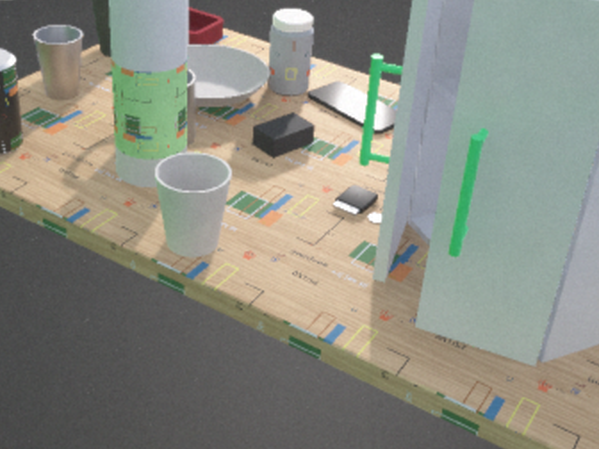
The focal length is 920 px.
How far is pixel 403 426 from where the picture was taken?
186.5 centimetres

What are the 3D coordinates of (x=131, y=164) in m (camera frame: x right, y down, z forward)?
(-0.204, -0.072, 1.106)

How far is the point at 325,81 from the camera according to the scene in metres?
1.396

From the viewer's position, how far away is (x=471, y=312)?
900 millimetres

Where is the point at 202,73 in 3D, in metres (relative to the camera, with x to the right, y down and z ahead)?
(-0.147, -0.227, 1.372)

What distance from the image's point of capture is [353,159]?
1209 mm

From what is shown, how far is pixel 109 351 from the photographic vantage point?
77.97 inches

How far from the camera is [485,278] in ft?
2.864

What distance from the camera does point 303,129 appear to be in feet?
3.969

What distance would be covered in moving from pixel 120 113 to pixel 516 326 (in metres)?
0.513

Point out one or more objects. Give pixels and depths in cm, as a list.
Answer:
- phone (352, 106): 131.7 cm
- bowl (225, 73): 137.3 cm

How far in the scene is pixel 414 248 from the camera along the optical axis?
1054 mm
